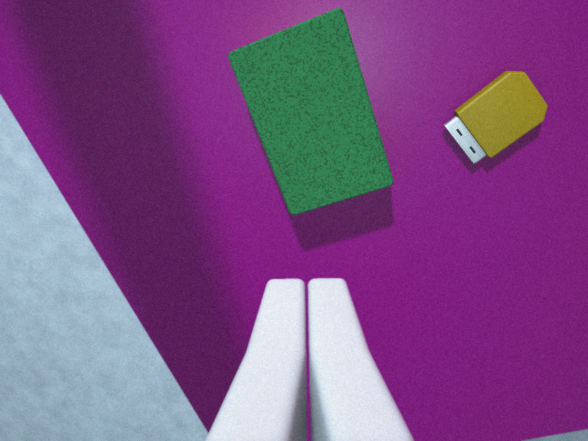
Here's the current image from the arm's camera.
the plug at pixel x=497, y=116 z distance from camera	24.3 centimetres
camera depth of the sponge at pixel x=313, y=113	23.5 centimetres
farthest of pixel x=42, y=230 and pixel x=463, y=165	pixel x=42, y=230
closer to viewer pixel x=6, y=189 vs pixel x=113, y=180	pixel x=113, y=180
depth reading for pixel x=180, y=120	27.1 centimetres
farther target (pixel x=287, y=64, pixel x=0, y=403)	pixel x=0, y=403
